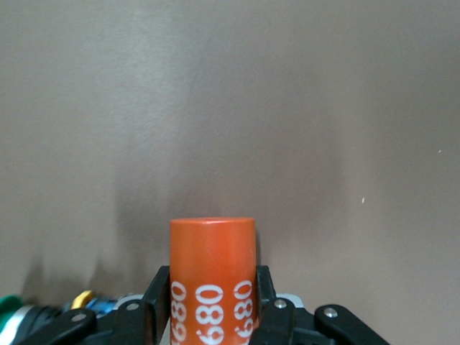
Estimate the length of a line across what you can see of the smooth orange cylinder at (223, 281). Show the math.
Actual size ~ 4.1 cm
Opposite edges: (170, 281), (254, 281)
Size in the image = 254 - 170 = 84 px
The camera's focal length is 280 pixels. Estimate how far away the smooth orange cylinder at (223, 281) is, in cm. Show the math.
Distance from the camera = focal length * actual size / size in the image = 280 * 4.1 / 84 = 13.7 cm
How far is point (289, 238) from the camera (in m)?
0.17
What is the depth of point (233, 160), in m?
0.18
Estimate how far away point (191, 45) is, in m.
0.18
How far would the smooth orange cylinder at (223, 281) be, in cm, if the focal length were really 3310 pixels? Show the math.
Distance from the camera = focal length * actual size / size in the image = 3310 * 4.1 / 84 = 161.6 cm
